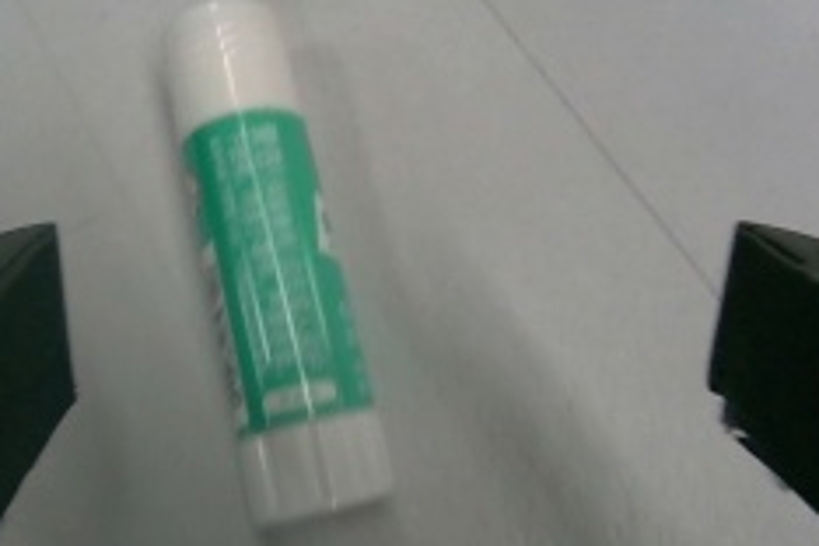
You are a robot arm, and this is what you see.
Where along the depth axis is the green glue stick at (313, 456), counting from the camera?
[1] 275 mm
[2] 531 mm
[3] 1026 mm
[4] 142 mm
4
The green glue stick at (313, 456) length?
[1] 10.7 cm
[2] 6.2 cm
1
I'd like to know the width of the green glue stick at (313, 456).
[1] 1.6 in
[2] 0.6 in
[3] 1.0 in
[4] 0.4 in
3
